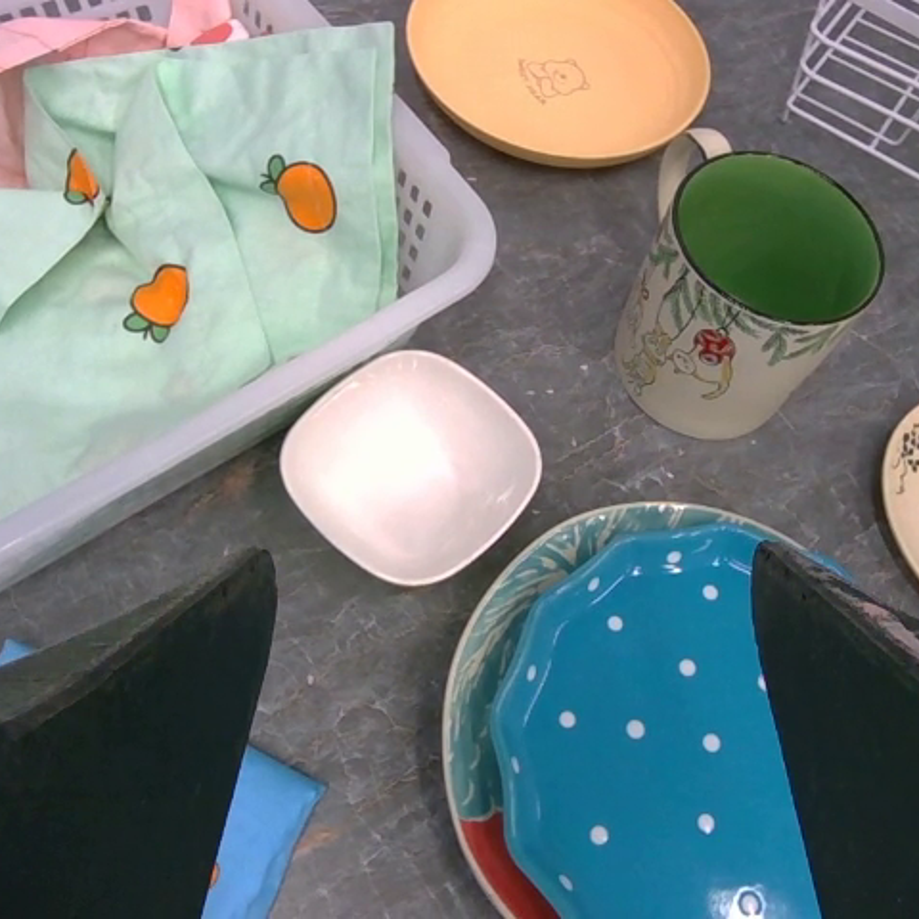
### If an object sitting exactly at the photo's centre swapped places with the mug at x=762, y=267, which way would the mug at x=762, y=267 move, left or right?
left

### Which way, right or left, is the wrong direction to pan the camera to centre the mug at x=762, y=267?
left

